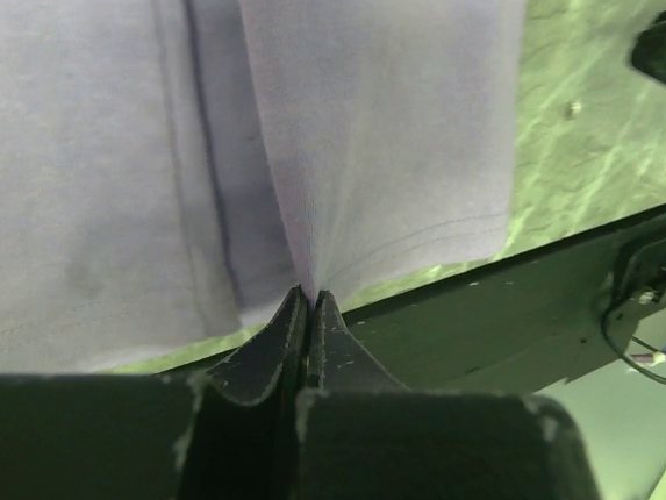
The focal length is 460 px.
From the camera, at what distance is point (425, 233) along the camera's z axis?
19.8cm

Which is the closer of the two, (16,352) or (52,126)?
(52,126)

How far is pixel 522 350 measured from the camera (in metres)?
0.280

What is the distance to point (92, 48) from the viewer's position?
0.376 ft

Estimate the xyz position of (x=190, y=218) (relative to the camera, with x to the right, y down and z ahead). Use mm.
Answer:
(-46, -10, 147)

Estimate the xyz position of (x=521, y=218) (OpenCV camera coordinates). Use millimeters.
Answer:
(94, -16, 227)

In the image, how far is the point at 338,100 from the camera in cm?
15.0

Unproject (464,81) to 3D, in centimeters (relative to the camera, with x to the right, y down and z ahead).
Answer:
(4.9, -6.3, 16.9)

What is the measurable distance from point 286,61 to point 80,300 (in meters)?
0.099

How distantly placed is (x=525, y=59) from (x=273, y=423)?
0.602ft

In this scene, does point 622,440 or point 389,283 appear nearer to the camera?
point 389,283

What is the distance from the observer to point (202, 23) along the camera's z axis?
0.122 meters

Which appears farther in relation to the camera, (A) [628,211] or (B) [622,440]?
(B) [622,440]

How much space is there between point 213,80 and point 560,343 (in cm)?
27.3

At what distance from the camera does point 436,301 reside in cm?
22.5

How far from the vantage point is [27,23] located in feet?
0.351

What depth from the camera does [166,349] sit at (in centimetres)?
16.6

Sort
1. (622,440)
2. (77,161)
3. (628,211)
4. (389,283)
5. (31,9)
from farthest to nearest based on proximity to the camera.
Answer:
(622,440), (628,211), (389,283), (77,161), (31,9)

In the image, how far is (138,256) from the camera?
0.146 meters

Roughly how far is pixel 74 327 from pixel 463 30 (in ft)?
0.542

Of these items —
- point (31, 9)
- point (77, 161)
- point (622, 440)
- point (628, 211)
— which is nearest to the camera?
point (31, 9)

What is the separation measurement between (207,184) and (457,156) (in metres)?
0.101

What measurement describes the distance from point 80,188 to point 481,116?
0.477 feet
